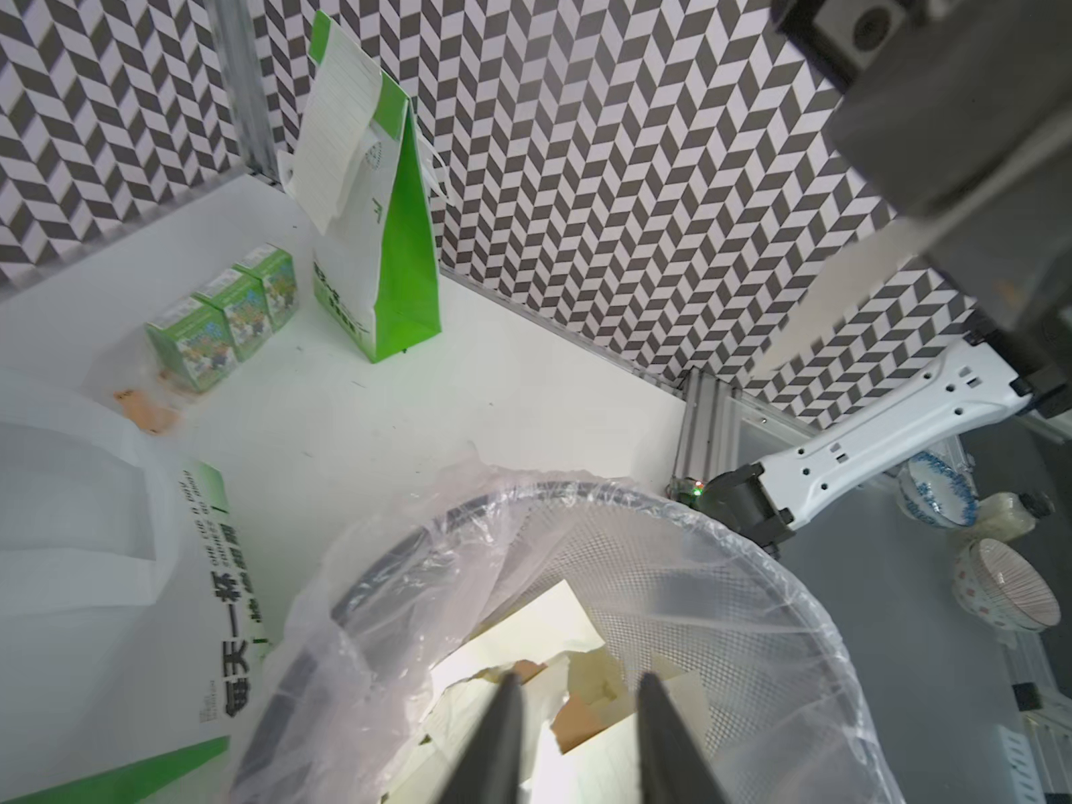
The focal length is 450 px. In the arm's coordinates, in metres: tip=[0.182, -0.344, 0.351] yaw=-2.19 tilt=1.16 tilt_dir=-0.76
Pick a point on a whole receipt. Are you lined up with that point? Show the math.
Whole receipt: at (336, 119)
Going straight down, the gripper lands at: (426, 773)
Offset right in the image ≈ -0.165 m
Offset up in the image ≈ 0.403 m
Image right, in the arm's axes = (cos(yaw), sin(yaw)) = (cos(-2.19), sin(-2.19)) = (-0.580, -0.814)
Image up, in the arm's axes = (-sin(yaw), cos(yaw)) = (0.814, -0.580)
Move = offset right × image right + offset up × image up = -0.165 × (-0.580, -0.814) + 0.403 × (0.814, -0.580) = (0.424, -0.099) m
New position = tip + move = (0.182, -0.344) + (0.424, -0.099) = (0.606, -0.443) m
Length of the move = √(0.424² + (-0.099)²) = 0.435 m
Lined up (within 0.02 m)? 0.435 ≥ 0.02, so no
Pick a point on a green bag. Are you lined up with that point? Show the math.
Green bag: at (405, 265)
Going straight down, the gripper lands at: (426, 773)
Offset right in the image ≈ -0.100 m
Offset up in the image ≈ 0.387 m
Image right, in the arm's axes = (cos(yaw), sin(yaw)) = (cos(-2.19), sin(-2.19)) = (-0.580, -0.814)
Image up, in the arm's axes = (-sin(yaw), cos(yaw)) = (0.814, -0.580)
Move = offset right × image right + offset up × image up = -0.100 × (-0.580, -0.814) + 0.387 × (0.814, -0.580) = (0.373, -0.143) m
New position = tip + move = (0.182, -0.344) + (0.373, -0.143) = (0.555, -0.487) m
Length of the move = √(0.373² + (-0.143)²) = 0.399 m
Lined up (within 0.02 m)? 0.399 ≥ 0.02, so no
